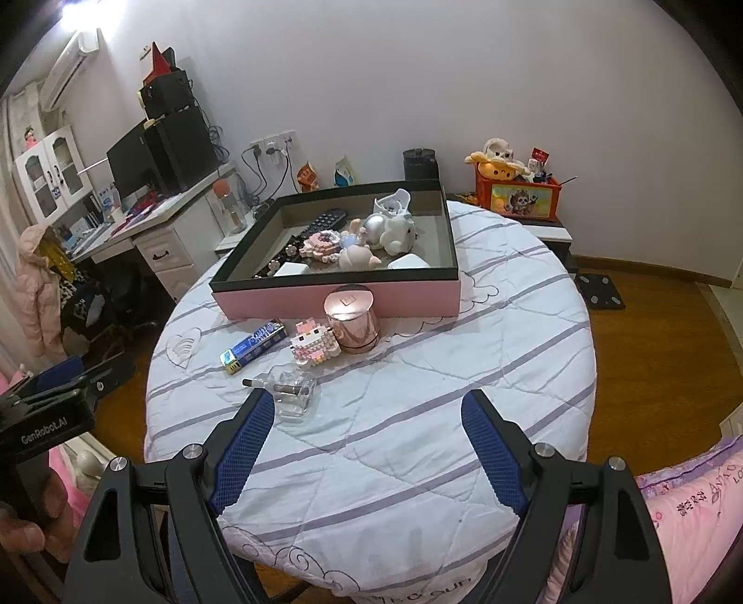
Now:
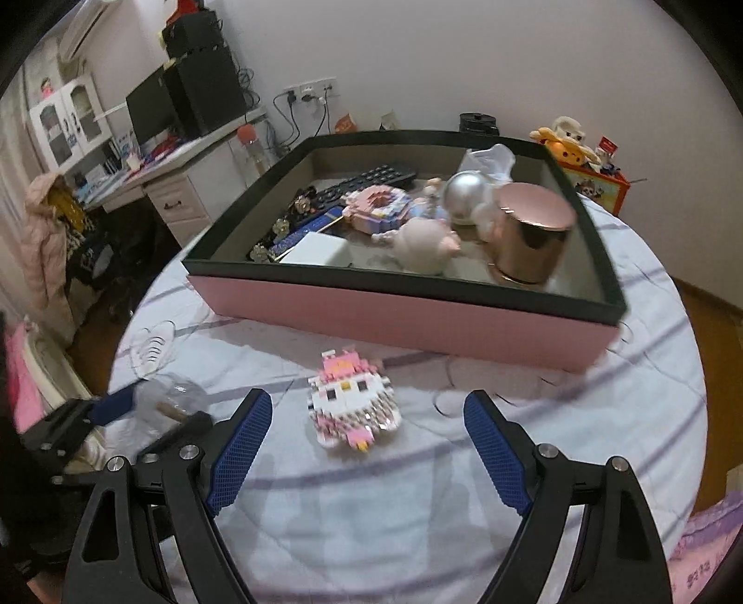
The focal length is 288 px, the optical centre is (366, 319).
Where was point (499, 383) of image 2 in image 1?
[398, 328]
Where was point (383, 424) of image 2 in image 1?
[329, 349]
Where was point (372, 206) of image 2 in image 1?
[320, 242]
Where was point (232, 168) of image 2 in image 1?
[211, 219]
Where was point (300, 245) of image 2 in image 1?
[281, 269]
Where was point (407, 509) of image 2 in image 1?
[347, 394]
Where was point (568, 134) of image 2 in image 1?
[497, 153]
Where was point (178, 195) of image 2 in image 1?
[165, 246]
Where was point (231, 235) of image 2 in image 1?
[235, 269]
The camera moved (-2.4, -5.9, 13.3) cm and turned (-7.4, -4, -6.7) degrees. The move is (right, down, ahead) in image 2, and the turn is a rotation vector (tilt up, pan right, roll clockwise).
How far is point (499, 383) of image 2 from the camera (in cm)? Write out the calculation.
Same point in image 1: (398, 328)
Lens distortion: too large to triangulate
Estimated depth ~ 14.7 cm
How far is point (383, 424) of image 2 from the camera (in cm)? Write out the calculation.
Same point in image 1: (329, 349)
Lens distortion: small
Corrected for the turn = (329, 349) rotated by (7.4, 4, 6.7) degrees = (348, 308)
Disparity in y = 308 - 424 = -116 px
Pixels from centre = 308 - 319 = -11 px
Depth = (focal length * move down - pixels from centre * move ahead) / disparity = (288 * (-5.9) - (-11) * 13.3) / (-116) = (-1699.2 - (-146.3)) / (-116) = -1552.9 / (-116) = 13.4 cm
